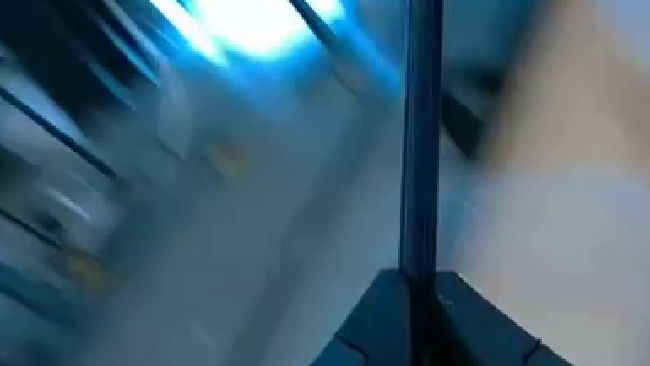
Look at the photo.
Q: Between the spot at pixel (103, 326) and the thin dark stick at (421, 96), which is further from where the shot was taken? Answer in a sentence.
A: The spot at pixel (103, 326) is farther.
Q: Can you tell how far the spot at pixel (323, 14) is from the camera? I need it in meters. Answer in a sentence.
A: It's about 2.70 metres away.
Q: Is it the case that the spot at pixel (186, 5) is closer to the camera than the spot at pixel (536, 316)?
A: no
Q: Find the real distance, not the image one, between the spot at pixel (186, 5) and the thin dark stick at (421, 96). I need it in meters. Answer in a sentence.
A: My estimate is 2.74 metres.
Q: depth of the spot at pixel (348, 91)
I need it in meters. Answer in a sentence.
A: That's 2.41 metres.
Q: If I'm looking through this camera, how far away is the spot at pixel (146, 209)? I need it in meters. Tell me briefly.
A: Around 2.74 metres.
